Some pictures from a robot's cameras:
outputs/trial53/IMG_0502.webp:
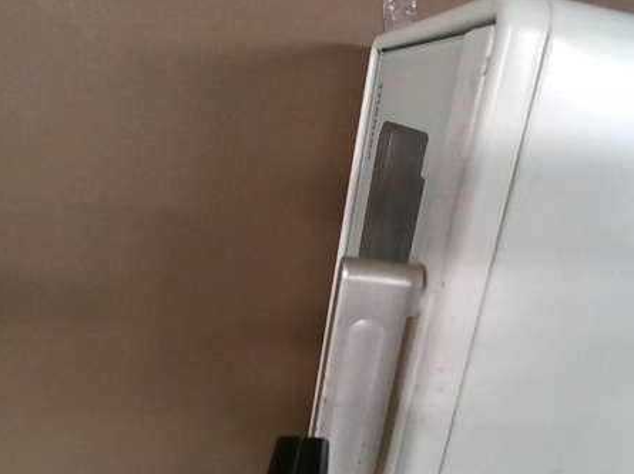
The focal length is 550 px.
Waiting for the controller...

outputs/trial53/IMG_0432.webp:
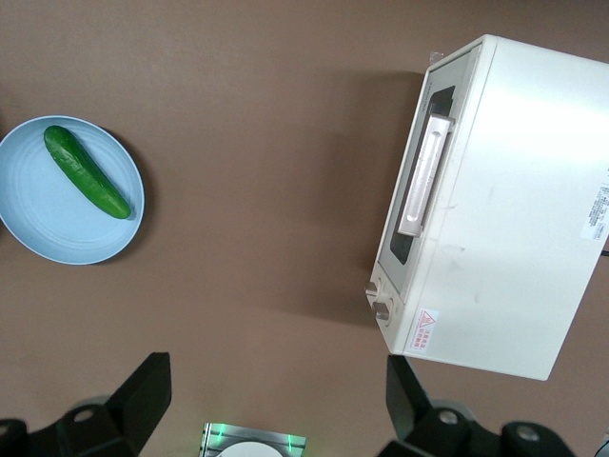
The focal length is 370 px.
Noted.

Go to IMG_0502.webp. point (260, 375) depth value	38.8 centimetres
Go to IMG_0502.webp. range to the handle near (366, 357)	17.9 centimetres
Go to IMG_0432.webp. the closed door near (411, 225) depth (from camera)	41.1 centimetres
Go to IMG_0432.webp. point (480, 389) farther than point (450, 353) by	26.2 centimetres
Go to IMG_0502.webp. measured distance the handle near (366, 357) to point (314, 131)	19.9 centimetres
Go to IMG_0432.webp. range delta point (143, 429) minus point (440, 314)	-30.4 centimetres
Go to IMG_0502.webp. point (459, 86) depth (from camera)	16.6 centimetres
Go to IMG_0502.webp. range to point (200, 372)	38.1 centimetres
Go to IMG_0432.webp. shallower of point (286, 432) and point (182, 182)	point (182, 182)
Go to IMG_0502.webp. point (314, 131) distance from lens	34.7 centimetres
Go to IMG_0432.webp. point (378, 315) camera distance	46.2 centimetres
